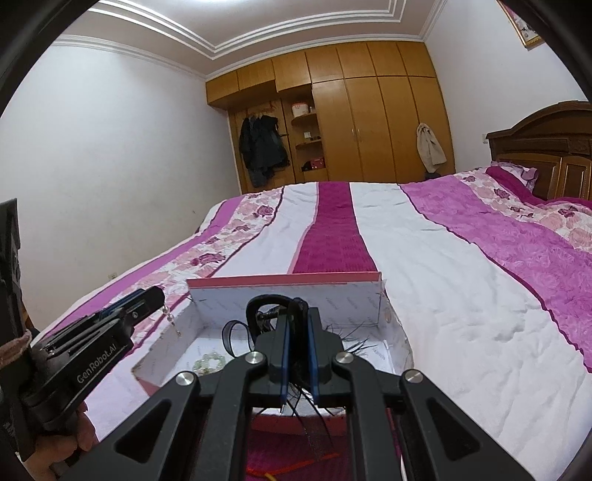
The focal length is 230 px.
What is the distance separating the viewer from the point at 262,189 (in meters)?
3.21

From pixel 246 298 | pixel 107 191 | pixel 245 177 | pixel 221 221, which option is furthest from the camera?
pixel 245 177

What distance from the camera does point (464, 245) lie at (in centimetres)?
44.3

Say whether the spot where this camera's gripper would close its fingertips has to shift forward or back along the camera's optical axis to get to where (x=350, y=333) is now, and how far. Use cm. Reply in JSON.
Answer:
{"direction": "forward", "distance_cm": 15.0}

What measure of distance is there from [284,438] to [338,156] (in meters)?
2.63

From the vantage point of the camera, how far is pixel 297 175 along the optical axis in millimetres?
3041

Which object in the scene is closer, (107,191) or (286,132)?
(107,191)

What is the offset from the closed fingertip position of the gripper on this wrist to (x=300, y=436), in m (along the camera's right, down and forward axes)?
(0.003, 0.118, 0.021)

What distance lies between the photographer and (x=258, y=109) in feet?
9.28

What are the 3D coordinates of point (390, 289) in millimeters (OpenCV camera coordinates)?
(156, 55, 350)

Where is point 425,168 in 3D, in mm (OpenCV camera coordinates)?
(1479, -1012, 2145)

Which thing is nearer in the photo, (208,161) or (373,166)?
(373,166)

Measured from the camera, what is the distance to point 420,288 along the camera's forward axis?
331 mm

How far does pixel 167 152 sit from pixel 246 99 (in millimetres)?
1519

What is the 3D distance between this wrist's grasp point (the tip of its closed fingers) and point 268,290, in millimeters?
163

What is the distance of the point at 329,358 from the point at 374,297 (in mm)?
207

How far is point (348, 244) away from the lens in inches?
23.34

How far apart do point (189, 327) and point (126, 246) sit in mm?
1689

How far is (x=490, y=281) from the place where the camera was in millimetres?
284

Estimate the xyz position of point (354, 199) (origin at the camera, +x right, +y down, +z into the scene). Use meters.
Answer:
(0.295, -0.291, 1.096)

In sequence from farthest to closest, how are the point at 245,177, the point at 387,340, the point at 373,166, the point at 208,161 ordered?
the point at 245,177 → the point at 208,161 → the point at 373,166 → the point at 387,340

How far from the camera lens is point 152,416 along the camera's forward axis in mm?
43

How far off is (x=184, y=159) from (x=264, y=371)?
2.64m

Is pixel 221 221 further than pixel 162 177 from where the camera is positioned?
No

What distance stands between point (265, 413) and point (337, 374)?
0.11 metres

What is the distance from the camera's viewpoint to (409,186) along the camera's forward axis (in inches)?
42.76

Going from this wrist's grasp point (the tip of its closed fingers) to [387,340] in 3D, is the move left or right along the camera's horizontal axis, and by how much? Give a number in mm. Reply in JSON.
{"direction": "right", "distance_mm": 107}
